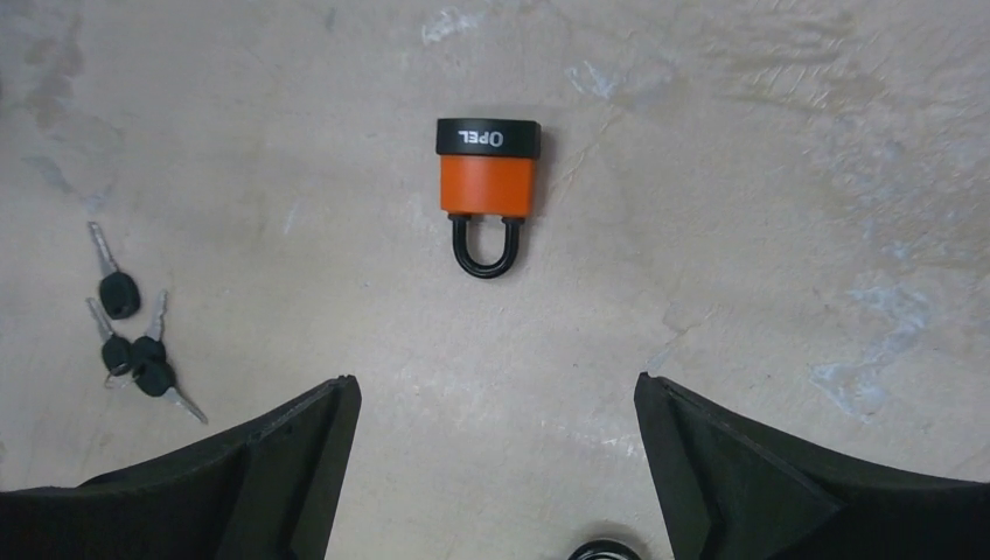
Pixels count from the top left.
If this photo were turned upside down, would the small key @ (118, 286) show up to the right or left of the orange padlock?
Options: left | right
right
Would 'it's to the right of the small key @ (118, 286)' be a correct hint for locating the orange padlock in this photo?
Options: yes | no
yes
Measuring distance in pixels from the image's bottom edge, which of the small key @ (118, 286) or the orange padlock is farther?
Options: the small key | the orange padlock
the orange padlock
